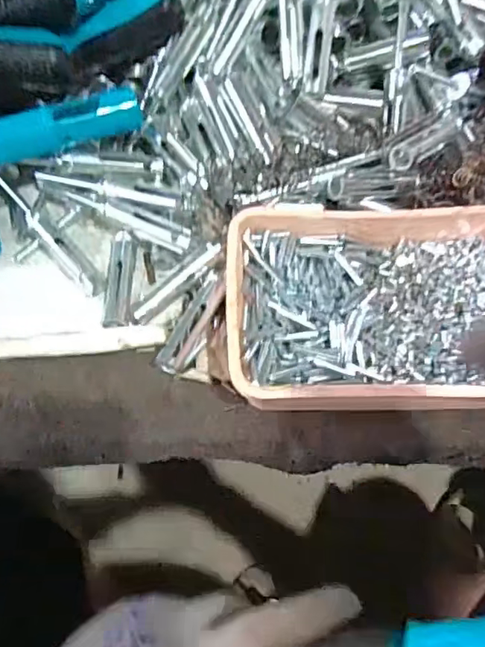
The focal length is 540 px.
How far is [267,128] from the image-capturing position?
41.2 centimetres

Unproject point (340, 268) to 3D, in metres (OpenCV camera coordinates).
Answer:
(0.067, -0.037, 0.379)

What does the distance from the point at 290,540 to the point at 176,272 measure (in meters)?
0.634

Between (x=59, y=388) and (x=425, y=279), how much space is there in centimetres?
25.9

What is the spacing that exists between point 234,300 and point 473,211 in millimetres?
179

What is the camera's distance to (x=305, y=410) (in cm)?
34.4

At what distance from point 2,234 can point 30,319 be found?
3.31 inches

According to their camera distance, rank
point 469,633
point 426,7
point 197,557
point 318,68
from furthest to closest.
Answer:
point 197,557
point 426,7
point 318,68
point 469,633

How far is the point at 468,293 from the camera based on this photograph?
379mm

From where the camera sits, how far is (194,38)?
1.407 feet

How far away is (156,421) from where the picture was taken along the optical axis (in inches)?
13.64

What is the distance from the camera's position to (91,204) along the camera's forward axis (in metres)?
0.405

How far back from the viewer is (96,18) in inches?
16.67

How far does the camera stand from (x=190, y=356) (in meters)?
0.356

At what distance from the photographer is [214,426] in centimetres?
34.3

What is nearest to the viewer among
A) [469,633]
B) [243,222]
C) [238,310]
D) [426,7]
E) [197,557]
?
[469,633]

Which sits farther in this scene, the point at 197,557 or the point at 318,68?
the point at 197,557

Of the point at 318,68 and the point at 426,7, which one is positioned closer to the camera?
the point at 318,68

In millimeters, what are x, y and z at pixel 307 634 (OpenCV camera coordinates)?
(27, 128, 218)

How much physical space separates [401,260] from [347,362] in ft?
0.314

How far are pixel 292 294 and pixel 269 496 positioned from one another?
0.605 metres

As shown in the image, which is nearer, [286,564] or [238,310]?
[238,310]

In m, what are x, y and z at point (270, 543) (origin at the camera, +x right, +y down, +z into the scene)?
(0.044, 0.358, 0.864)
